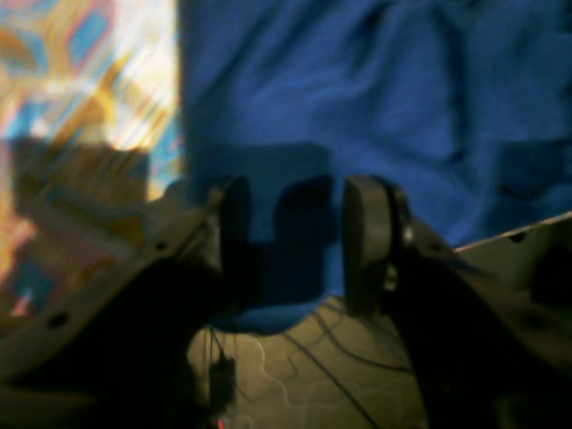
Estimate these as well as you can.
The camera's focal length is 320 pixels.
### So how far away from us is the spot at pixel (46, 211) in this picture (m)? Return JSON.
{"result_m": 0.132}

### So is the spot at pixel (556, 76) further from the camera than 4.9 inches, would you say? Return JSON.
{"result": true}

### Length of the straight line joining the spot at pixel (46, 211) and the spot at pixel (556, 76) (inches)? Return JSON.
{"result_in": 11.9}

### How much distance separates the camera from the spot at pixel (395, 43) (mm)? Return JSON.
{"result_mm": 162}

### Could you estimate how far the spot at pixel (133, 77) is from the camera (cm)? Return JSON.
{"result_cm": 13.1}

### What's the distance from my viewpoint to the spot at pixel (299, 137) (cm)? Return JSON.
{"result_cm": 16.2}

